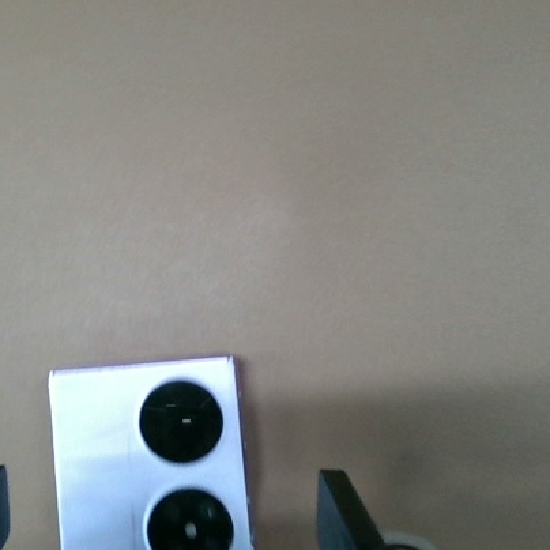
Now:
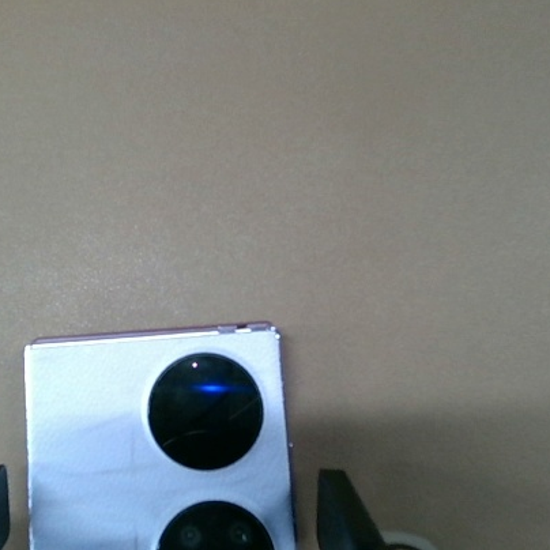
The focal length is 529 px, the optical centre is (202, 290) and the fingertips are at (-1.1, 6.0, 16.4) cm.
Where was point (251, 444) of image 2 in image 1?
[214, 445]
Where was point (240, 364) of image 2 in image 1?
[205, 387]
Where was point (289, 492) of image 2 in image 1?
[243, 479]
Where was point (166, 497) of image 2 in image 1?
[154, 485]
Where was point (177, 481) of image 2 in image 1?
[161, 473]
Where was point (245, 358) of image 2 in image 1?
[209, 383]
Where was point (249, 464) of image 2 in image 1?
[214, 460]
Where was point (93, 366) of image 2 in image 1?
[99, 389]
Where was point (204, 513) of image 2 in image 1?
[181, 496]
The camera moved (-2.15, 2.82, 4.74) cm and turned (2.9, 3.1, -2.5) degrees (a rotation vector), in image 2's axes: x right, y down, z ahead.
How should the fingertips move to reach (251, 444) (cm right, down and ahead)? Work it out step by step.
In image 1: (214, 445)
Lens distortion: small
With the camera's turn undone = (214, 445) rotated by (-2.9, -3.1, 2.5) degrees = (178, 474)
Parallax in x = 178 - 251 = -73 px
Pixels from centre = 178 - 202 = -24 px
Depth = (focal length * move right - pixels from centre * move ahead) / parallax = (529 * (-2.15) - (-24) * 4.74) / (-73) = (-1137.35 - (-113.76)) / (-73) = -1023.59 / (-73) = 14.0 cm
Right of the camera = (x - centre x) * depth / focal length = (251 - 202) * 14.0 / 529 = 1.3 cm
Down from the camera = (y - centre y) * depth / focal length = (444 - 290) * 14.0 / 529 = 4.1 cm
From the fingertips = (right, down, depth) - fingertips = (1.3, 4.1, 14.0) - (-1.1, 6.0, 16.4) = (2.4, -1.9, -2.4) cm
If I closed now, would that point be between the fingertips? no
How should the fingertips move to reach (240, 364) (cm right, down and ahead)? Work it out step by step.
In image 1: (205, 387)
Lens distortion: small
With the camera's turn undone = (205, 387) rotated by (-2.9, -3.1, 2.5) degrees = (171, 415)
Parallax in x = 171 - 240 = -69 px
Pixels from centre = 171 - 202 = -31 px
Depth = (focal length * move right - pixels from centre * move ahead) / parallax = (529 * (-2.15) - (-31) * 4.74) / (-69) = (-1137.35 - (-146.94)) / (-69) = -990.41 / (-69) = 14.4 cm
Right of the camera = (x - centre x) * depth / focal length = (240 - 202) * 14.4 / 529 = 1.0 cm
Down from the camera = (y - centre y) * depth / focal length = (364 - 290) * 14.4 / 529 = 2.0 cm
From the fingertips = (right, down, depth) - fingertips = (1.0, 2.0, 14.4) - (-1.1, 6.0, 16.4) = (2.1, -4.0, -2.0) cm
If I closed now, would that point be between the fingertips? no
